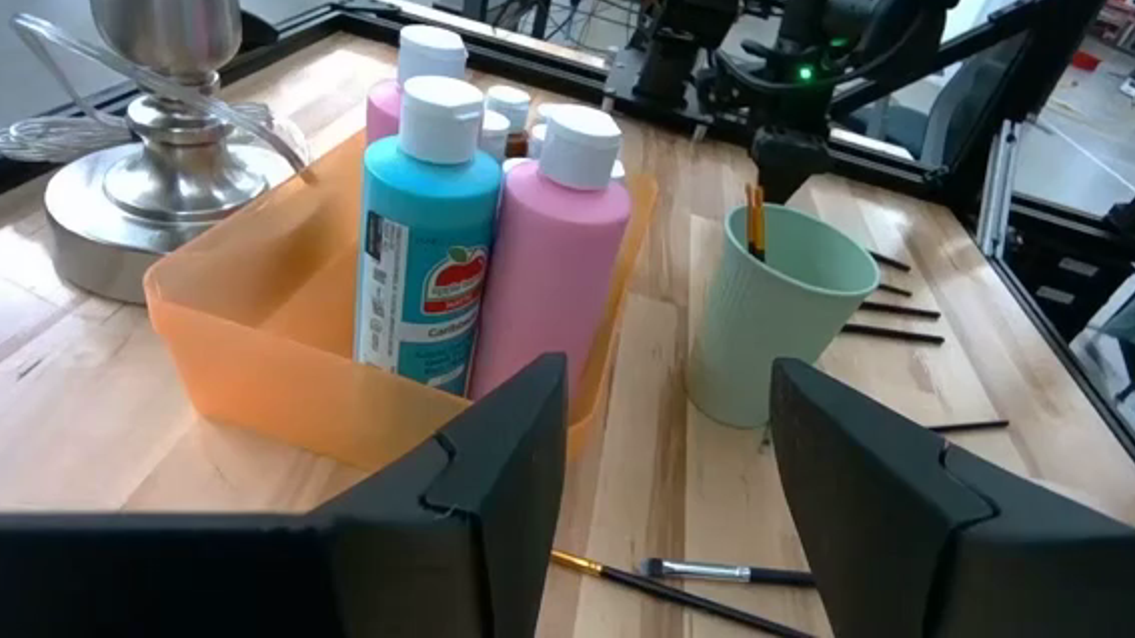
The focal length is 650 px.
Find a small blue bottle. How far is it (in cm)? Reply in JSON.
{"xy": [433, 179], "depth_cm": 22.1}
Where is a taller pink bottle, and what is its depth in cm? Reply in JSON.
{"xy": [565, 207], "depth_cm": 22.9}
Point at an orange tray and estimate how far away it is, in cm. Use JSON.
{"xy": [251, 295], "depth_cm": 32.3}
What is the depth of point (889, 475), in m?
0.07
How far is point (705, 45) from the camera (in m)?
0.69
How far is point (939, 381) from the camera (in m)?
0.46
